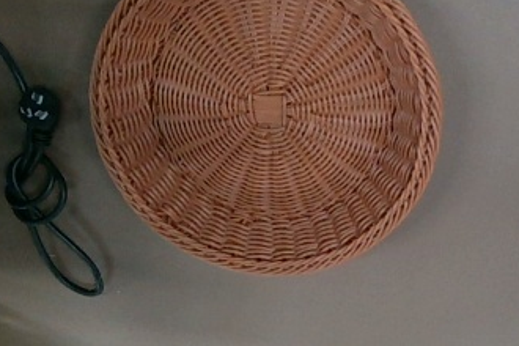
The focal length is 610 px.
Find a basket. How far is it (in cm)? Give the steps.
Location: (266, 98)
Edge pixels: (92, 105), (441, 105)
Size in pixels = 441 - 92 = 349 px
Physical size ≈ 28.9 cm
Distance = focal length × physical size / size in pixels = 610 × 28.9 / 349 = 50.5 cm
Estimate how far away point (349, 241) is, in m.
0.539
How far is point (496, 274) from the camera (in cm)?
59.5
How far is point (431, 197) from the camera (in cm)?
57.3
